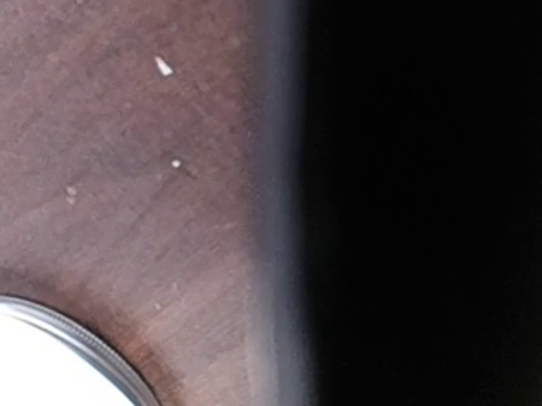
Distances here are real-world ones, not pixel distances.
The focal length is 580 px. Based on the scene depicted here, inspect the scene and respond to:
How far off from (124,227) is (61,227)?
0.70 inches

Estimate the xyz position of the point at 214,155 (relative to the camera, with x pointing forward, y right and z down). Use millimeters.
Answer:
(128, -13, -10)

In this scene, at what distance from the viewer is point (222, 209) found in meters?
0.132

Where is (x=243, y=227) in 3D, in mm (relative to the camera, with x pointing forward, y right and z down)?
(133, -6, 6)

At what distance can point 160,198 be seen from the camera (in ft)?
0.437

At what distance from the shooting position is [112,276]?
0.142 meters

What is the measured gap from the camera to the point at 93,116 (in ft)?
0.423

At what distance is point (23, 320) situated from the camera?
14.0 centimetres

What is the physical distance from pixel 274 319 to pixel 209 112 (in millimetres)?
51

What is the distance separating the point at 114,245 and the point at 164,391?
4.3cm

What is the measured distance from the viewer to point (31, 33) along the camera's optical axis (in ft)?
0.409

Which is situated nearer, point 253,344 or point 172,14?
point 172,14

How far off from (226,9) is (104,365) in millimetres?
91

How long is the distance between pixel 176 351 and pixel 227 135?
5.9 cm

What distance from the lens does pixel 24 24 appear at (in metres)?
0.124

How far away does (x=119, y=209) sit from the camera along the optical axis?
136 mm

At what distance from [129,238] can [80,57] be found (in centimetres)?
4.4

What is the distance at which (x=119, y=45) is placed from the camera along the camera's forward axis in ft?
0.403

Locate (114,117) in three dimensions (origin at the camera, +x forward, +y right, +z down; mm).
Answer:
(128, -36, -19)
